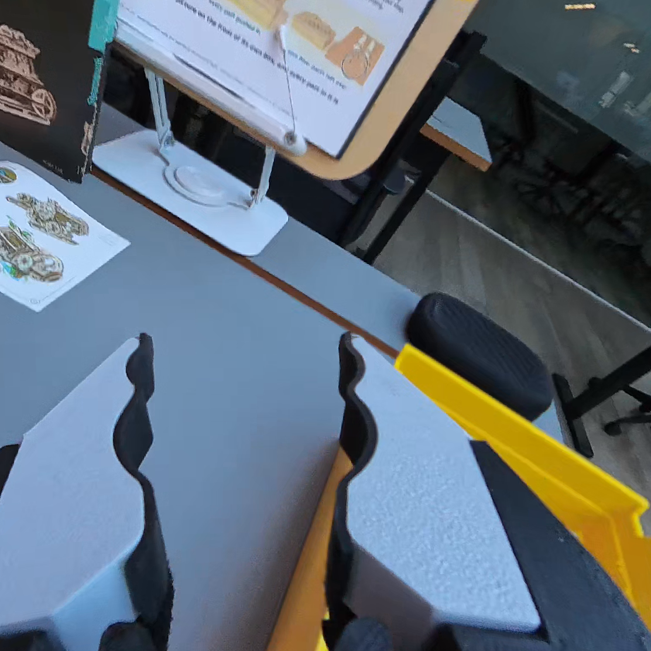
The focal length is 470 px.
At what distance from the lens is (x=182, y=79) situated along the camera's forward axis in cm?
43.5

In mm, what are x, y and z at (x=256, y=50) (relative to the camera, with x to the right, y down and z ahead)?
(-70, -242, 447)

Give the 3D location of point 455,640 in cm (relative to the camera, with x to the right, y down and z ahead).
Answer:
(1.6, 4.0, 5.9)

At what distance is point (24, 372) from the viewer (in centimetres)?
28.9

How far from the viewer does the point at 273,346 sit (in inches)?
17.66

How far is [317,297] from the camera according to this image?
554mm

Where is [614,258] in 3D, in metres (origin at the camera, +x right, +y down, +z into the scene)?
(2.656, -0.580, 5.129)

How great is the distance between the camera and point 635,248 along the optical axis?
15.349ft

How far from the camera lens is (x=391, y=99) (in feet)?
1.508

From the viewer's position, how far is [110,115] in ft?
2.029

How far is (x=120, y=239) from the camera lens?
44.2 centimetres

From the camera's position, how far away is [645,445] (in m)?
2.703
